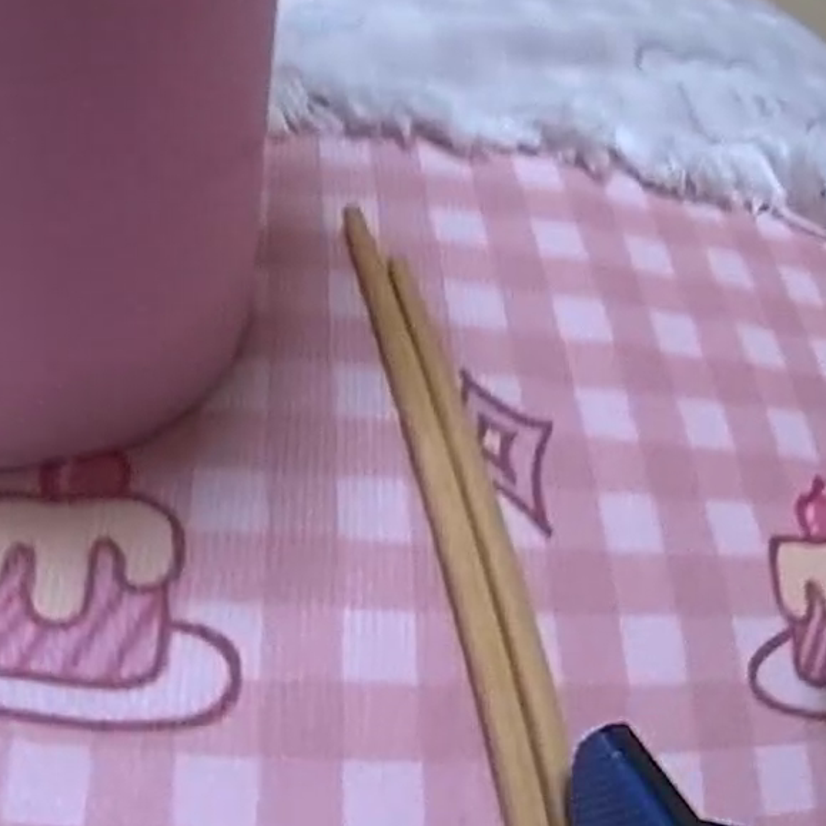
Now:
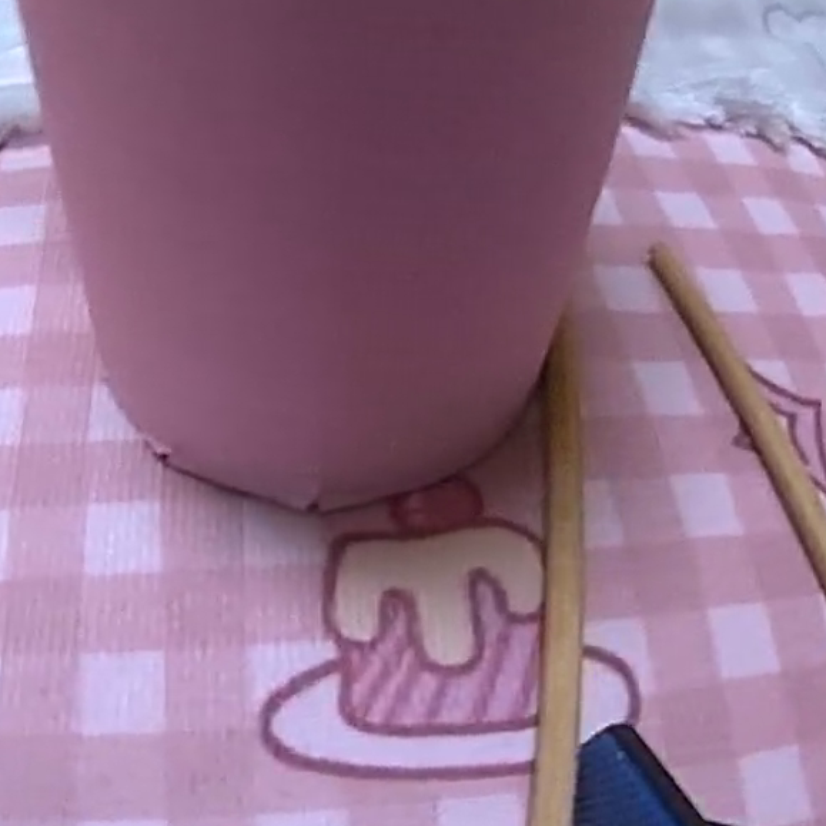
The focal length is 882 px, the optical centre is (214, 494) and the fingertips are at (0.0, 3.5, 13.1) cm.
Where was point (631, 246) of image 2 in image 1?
[375, 254]
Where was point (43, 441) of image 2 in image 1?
out of view
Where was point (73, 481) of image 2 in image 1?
out of view
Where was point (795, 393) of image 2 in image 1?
[522, 412]
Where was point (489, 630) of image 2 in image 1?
[100, 594]
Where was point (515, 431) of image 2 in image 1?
[186, 417]
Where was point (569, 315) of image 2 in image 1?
[269, 314]
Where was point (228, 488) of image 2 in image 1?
out of view
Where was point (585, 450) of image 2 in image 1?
[252, 440]
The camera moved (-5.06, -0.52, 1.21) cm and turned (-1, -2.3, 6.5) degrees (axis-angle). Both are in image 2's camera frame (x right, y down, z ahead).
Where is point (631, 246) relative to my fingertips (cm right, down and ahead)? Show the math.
Match in image 1: (375, 254)
Lens distortion: too large to triangulate
Depth by eye ≈ 16.2 cm
Right of the camera ≈ 8.6 cm
Down from the camera ≈ -5.1 cm
Offset = (right, down, depth) − fingertips = (8.6, -5.1, 16.2) − (0.0, 3.5, 13.1) = (8.6, -8.6, 3.1) cm
If I closed now, would that point be between the fingertips? no
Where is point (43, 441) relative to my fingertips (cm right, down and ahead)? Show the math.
Match in image 1: out of view, so can't triangulate
Depth by eye ≈ 14.3 cm
Right of the camera = (x − centre x) × depth ÷ focal length = (43 − 214) × 14.3 ÷ 882 = -2.8 cm
Down from the camera = (y − centre y) × depth ÷ focal length = (441 − 494) × 14.3 ÷ 882 = -0.9 cm
Offset = (right, down, depth) − fingertips = (-2.8, -0.9, 14.3) − (0.0, 3.5, 13.1) = (-2.8, -4.4, 1.2) cm
If I closed now, would that point be between the fingertips? no
